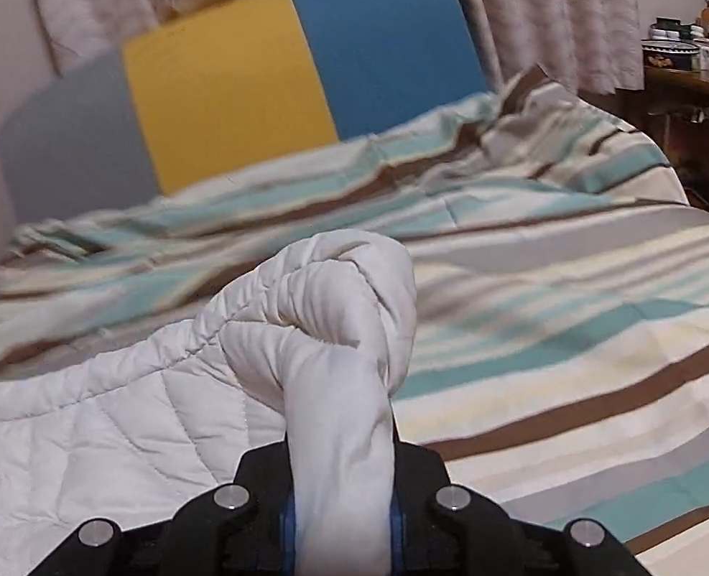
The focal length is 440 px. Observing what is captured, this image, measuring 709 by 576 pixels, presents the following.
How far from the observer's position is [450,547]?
0.07 meters

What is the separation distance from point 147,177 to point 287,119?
313 millimetres

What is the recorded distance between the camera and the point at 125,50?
77.5 centimetres

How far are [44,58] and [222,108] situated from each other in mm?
646

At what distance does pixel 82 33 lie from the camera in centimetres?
83.2

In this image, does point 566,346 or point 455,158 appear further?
point 455,158

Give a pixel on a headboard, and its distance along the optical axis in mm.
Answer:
(265, 84), 825 mm

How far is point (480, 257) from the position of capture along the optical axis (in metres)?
0.34

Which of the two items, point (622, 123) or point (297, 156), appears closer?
point (622, 123)

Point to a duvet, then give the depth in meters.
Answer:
(660, 342), 0.229 meters

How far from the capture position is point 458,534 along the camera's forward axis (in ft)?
0.22

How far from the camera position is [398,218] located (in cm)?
53.1

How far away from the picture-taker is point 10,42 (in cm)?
82.0

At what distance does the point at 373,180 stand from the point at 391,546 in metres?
0.78

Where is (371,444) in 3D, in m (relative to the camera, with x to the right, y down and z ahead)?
(0.004, 0.034, 0.091)

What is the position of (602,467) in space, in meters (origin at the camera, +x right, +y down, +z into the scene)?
(0.129, 0.091, 0.190)

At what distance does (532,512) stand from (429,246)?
22.6cm

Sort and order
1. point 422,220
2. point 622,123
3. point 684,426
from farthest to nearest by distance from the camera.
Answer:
point 622,123 > point 422,220 > point 684,426

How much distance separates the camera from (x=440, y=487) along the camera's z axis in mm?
80
